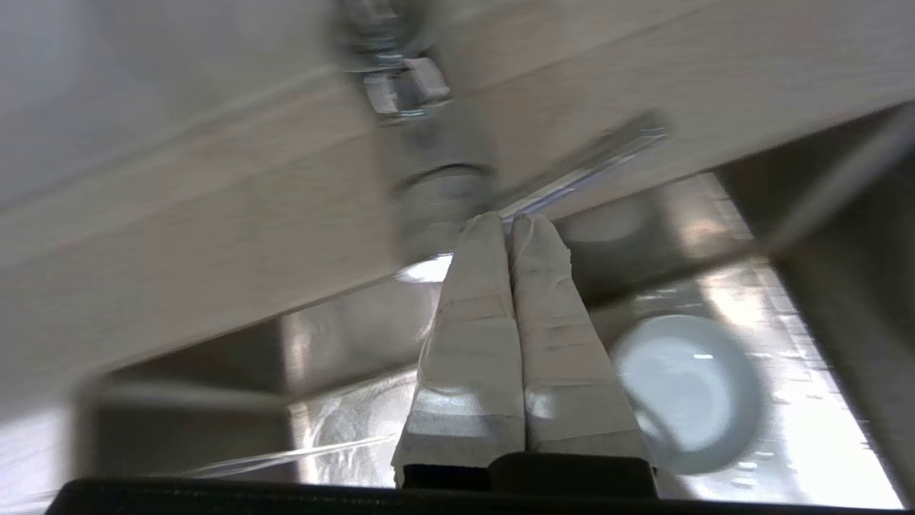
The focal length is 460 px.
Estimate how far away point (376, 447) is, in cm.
42.7
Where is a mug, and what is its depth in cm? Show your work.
Position in the image: (686, 393)
Edge pixels: (661, 315), (731, 463)
Size in pixels = √((731 − 661)² + (463 − 315)²) = 164 px
True size ≈ 12.4 cm
Depth = focal length × true size ÷ size in pixels = 460 × 12.4 ÷ 164 = 34.8 cm
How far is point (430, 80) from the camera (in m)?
0.175
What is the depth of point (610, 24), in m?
0.260
